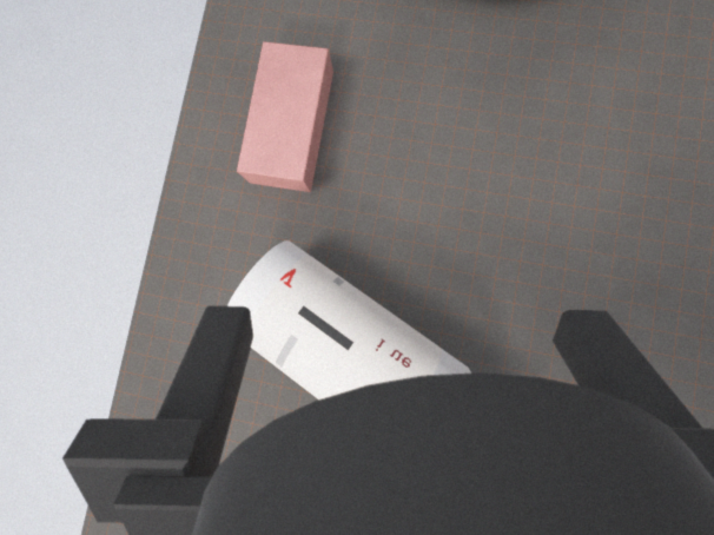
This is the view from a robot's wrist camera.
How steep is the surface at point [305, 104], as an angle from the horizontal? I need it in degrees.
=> 0 deg
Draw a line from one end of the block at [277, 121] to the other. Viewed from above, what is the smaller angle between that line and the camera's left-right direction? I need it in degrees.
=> 80 deg
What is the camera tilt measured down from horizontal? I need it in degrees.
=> 84 deg
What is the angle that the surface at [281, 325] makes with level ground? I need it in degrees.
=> 11 deg
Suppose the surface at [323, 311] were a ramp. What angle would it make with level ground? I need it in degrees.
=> 23 deg
